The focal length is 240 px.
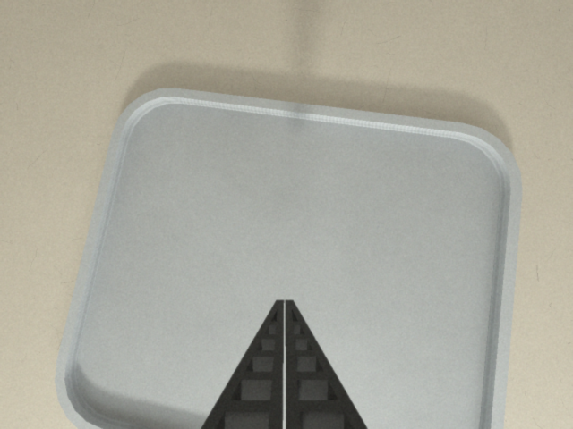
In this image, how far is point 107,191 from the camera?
19.0 cm

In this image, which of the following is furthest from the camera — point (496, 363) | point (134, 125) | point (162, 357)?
point (134, 125)

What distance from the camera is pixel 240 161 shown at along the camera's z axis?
19.4cm

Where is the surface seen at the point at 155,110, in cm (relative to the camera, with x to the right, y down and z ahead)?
(-11.2, -8.9, 20.4)

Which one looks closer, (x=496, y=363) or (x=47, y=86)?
(x=496, y=363)

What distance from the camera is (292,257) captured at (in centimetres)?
18.3

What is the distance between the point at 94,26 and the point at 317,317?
0.324 m

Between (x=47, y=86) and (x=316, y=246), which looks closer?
(x=316, y=246)

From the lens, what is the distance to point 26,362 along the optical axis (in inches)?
7.57

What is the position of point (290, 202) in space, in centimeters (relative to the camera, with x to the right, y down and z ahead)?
(0.3, -1.0, 18.8)

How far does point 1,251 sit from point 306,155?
27.2 cm

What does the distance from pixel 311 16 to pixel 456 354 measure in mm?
291

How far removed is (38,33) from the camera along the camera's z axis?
223 millimetres

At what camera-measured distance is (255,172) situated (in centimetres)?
19.2

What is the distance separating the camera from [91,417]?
17.6 cm

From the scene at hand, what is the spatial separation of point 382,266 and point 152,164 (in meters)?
0.202

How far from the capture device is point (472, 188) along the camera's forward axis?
180 millimetres
